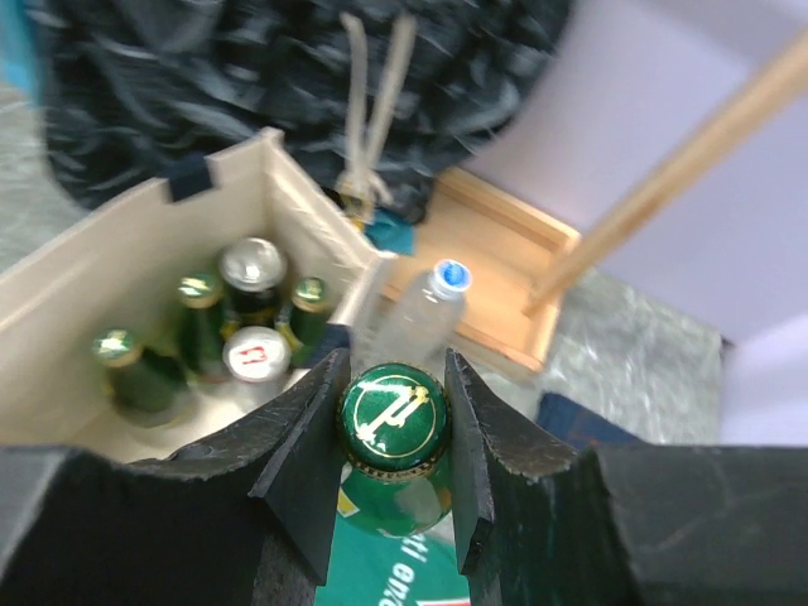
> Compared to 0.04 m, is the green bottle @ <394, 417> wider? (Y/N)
N
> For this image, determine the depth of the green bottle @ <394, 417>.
11.4 cm
